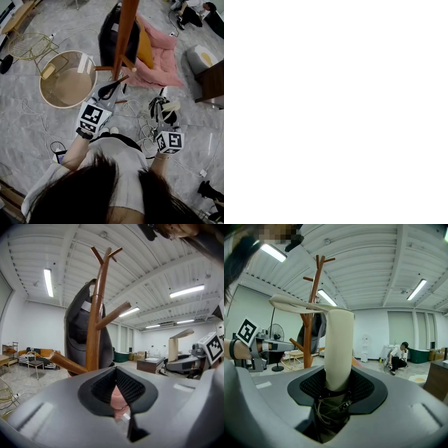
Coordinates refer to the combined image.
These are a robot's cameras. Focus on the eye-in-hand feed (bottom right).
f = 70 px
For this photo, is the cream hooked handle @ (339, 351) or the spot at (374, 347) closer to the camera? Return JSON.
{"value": "cream hooked handle @ (339, 351)"}

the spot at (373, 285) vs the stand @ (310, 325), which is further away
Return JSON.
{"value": "spot at (373, 285)"}

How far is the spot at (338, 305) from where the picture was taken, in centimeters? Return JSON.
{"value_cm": 329.8}

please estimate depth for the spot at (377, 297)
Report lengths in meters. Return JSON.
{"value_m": 2.271}

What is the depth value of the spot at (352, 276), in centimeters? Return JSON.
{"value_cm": 146.1}

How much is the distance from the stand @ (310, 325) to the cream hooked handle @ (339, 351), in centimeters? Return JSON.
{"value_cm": 24.7}

